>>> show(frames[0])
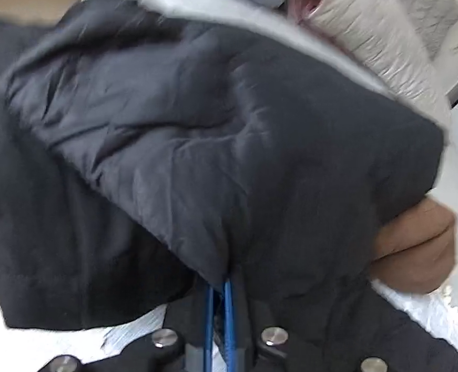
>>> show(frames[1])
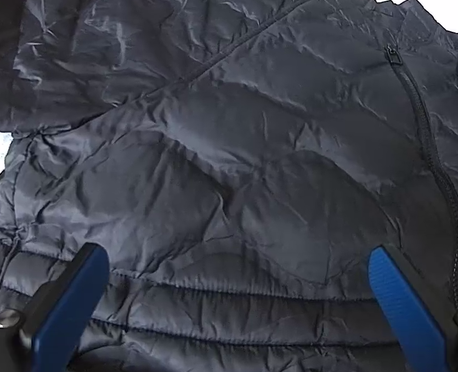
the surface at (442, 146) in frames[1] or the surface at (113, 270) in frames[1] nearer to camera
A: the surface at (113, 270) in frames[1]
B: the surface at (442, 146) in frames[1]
A

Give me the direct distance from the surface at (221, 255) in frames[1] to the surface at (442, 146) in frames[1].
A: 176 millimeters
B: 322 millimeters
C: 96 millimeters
A

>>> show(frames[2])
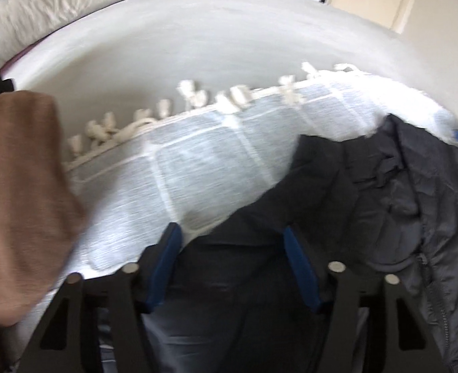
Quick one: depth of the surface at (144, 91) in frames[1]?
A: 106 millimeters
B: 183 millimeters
B

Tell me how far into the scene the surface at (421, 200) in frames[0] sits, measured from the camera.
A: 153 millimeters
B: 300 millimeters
B

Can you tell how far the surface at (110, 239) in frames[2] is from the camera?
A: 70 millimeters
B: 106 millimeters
B

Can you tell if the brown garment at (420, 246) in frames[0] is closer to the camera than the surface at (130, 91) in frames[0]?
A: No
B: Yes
A

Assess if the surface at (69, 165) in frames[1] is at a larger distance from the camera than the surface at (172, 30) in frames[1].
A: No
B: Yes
A

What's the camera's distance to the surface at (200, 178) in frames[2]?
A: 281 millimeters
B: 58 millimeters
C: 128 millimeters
C

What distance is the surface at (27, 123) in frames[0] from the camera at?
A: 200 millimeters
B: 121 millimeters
B

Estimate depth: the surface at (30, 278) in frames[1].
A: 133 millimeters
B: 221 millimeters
A

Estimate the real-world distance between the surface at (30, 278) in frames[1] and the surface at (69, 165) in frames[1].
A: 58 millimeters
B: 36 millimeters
A

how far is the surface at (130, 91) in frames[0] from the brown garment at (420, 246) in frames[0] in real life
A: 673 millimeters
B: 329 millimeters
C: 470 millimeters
B

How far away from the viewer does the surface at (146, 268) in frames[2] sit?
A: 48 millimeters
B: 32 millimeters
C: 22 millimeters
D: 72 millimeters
D

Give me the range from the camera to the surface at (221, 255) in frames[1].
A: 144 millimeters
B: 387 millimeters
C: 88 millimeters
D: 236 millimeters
A

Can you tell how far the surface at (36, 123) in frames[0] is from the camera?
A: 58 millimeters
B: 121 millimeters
B

